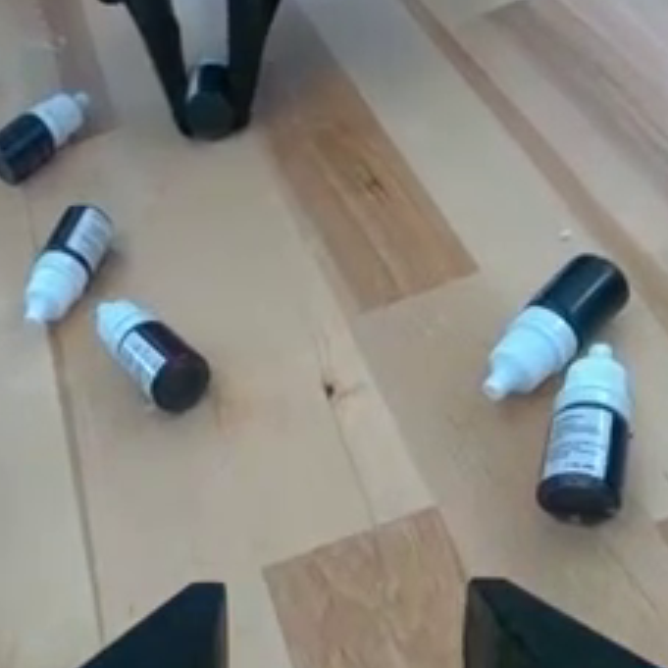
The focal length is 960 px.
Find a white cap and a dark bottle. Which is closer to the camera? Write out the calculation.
White cap: pixel (537, 348), depth ~ 24.2 cm
Dark bottle: pixel (590, 436), depth ~ 21.7 cm
Compare the depths: 21.7 < 24.2
Closer to the camera: dark bottle
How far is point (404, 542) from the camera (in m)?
0.233
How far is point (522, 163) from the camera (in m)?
0.311
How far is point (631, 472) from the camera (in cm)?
23.0
